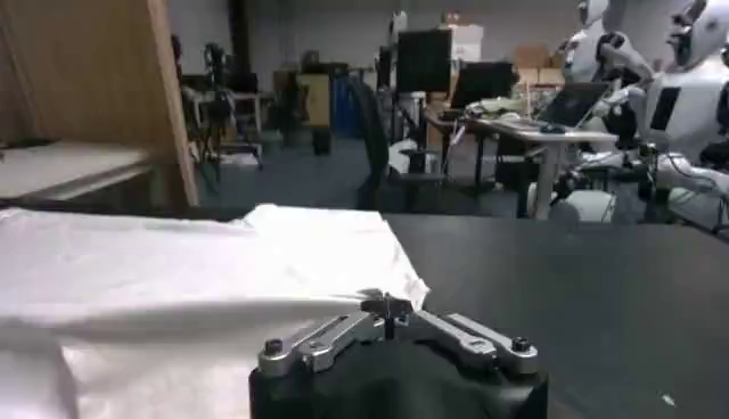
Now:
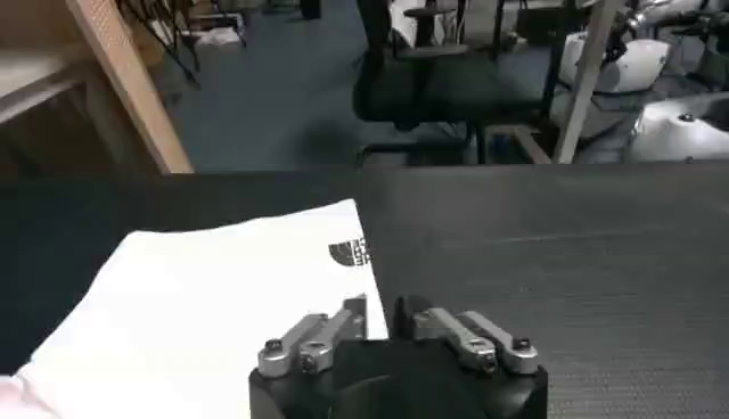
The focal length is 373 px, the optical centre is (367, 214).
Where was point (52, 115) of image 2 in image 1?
[126, 189]
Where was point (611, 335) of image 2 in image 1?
[484, 271]
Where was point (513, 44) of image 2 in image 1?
[491, 187]
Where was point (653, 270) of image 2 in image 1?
[514, 255]
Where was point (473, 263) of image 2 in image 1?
[421, 247]
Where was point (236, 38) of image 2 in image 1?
[255, 162]
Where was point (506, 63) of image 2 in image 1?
[484, 199]
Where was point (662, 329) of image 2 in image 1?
[510, 271]
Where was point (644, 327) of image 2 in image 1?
[501, 270]
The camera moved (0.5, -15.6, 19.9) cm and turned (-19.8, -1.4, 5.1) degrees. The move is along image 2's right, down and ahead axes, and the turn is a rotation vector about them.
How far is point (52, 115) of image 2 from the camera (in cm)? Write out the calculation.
Same point in image 1: (126, 189)
Lens distortion: small
With the camera's turn undone = (126, 189) rotated by (19.8, 1.4, -5.1) degrees = (114, 76)
Disparity in x = 114 - 52 = 62 px
Pixels from centre = 114 - 367 = -253 px
Depth = (focal length * move right - pixels from centre * move ahead) / disparity = (373 * 0.5 - (-253) * 19.9) / 62 = (186.5 - (-5034.7)) / 62 = 5221.2 / 62 = 84.2 cm
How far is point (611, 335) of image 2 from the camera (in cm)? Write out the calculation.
Same point in image 1: (484, 271)
Lens distortion: small
With the camera's turn undone = (484, 271) rotated by (19.8, 1.4, -5.1) degrees = (495, 129)
Disparity in y = 129 - 335 = -206 px
Pixels from centre = 129 - 214 = -85 px
Depth = (focal length * move down - pixels from centre * move ahead) / disparity = (373 * (-15.6) - (-85) * 19.9) / (-206) = (-5818.8 - (-1691.5)) / (-206) = -4127.3 / (-206) = 20.0 cm
